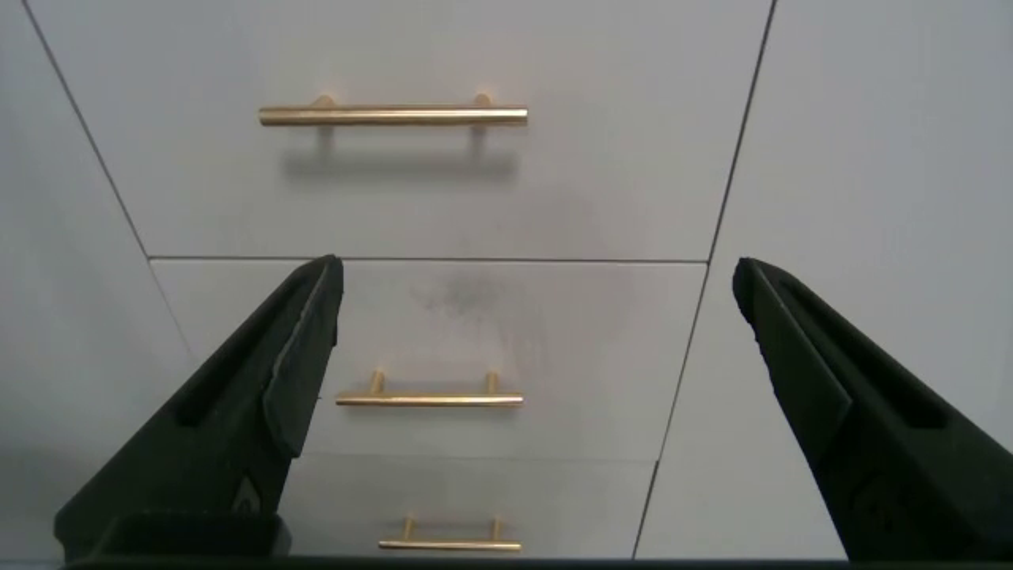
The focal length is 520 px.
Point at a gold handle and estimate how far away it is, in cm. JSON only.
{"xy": [322, 113], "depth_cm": 30.0}
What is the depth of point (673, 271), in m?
0.393
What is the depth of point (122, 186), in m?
0.349
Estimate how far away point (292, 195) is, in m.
0.354
